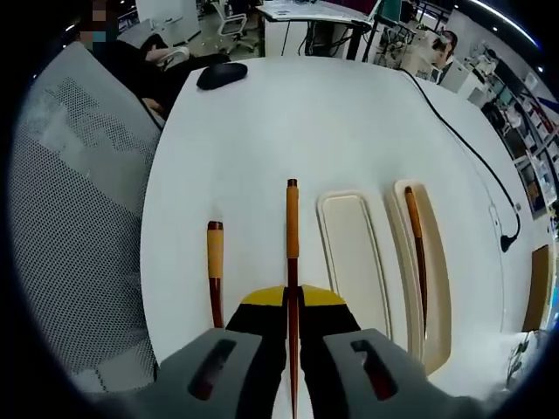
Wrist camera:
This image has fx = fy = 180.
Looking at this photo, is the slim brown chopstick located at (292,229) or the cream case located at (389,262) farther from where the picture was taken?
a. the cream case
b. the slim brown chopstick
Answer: a. the cream case
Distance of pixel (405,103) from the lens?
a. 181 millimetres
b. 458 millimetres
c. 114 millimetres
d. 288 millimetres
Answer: d. 288 millimetres
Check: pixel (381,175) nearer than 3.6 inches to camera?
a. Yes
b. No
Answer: b. No
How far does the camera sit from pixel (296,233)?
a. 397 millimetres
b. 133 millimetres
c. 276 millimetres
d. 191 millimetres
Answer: b. 133 millimetres
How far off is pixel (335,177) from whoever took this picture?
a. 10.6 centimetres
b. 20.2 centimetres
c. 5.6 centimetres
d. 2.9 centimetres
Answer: b. 20.2 centimetres
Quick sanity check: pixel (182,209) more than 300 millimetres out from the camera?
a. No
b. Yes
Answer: a. No
